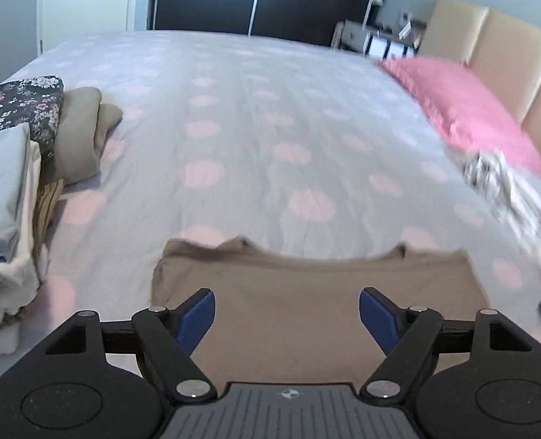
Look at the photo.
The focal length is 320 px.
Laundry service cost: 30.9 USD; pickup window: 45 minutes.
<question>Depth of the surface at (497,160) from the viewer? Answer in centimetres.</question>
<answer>~59.5 centimetres</answer>
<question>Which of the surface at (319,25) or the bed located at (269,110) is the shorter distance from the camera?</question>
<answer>the bed located at (269,110)</answer>
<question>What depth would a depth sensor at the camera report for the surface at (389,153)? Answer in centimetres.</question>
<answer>~67.0 centimetres</answer>
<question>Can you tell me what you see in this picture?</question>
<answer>A brownish-grey piece of fabric lies spread out on a pale bed with pink dots, with folded cloth stacked on the left, a pink pillow at the upper right, and your black gripper with blue-tipped fingers in the foreground.</answer>
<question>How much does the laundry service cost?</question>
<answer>The laundry service costs 30.9 USD.</answer>
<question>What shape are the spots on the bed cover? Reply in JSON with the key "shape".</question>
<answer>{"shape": "round"}</answer>
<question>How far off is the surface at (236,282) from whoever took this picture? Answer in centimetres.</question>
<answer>~34.4 centimetres</answer>
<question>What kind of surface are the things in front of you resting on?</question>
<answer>They are resting on a bed with a pale, polka-dot cover.</answer>
